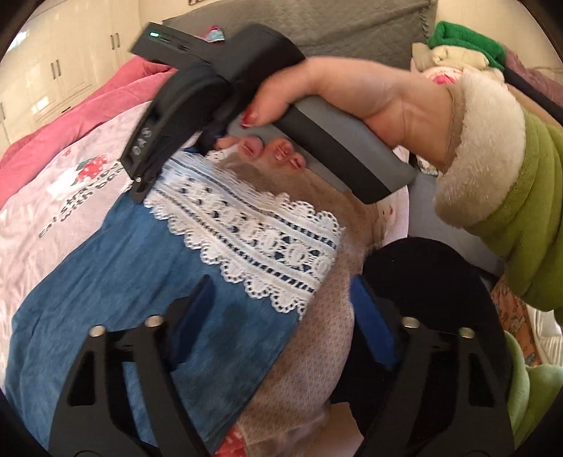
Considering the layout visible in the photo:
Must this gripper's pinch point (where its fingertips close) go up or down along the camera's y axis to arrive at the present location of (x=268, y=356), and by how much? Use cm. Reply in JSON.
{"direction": "down", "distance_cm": 3.9}

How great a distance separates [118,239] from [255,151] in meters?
0.148

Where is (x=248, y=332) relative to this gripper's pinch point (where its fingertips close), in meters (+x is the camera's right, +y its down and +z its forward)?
(-0.018, 0.028, -0.018)

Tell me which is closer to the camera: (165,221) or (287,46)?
(287,46)

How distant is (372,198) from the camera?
0.419 feet

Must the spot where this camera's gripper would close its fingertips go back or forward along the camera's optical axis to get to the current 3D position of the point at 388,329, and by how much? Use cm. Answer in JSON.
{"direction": "back", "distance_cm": 6.1}

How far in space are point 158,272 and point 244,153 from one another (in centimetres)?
10.5

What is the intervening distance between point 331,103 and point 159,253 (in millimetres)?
158

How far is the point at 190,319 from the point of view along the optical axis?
3.13 inches

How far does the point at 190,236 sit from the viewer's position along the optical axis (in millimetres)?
152

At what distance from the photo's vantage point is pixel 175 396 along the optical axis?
0.040m

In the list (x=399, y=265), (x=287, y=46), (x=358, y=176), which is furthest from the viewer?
(x=399, y=265)

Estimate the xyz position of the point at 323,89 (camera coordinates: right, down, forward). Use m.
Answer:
(0.023, -0.074, 0.101)

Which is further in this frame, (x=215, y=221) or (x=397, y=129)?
(x=215, y=221)

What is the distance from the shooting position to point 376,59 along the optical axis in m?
0.811

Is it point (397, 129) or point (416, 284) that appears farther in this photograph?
point (416, 284)

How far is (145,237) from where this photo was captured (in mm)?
157

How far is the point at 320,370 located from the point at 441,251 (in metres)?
0.137

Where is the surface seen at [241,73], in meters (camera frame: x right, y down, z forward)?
(-0.019, -0.075, 0.087)

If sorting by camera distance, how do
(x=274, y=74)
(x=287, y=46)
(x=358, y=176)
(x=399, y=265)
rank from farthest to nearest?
(x=399, y=265), (x=358, y=176), (x=274, y=74), (x=287, y=46)

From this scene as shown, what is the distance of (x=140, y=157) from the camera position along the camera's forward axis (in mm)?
108

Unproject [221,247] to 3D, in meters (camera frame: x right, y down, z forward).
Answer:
(-0.040, 0.016, 0.145)

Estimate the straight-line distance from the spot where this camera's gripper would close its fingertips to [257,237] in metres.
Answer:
0.032

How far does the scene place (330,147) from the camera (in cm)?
12.0

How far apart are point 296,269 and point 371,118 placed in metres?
0.103

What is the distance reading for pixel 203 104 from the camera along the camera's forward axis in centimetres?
9.9
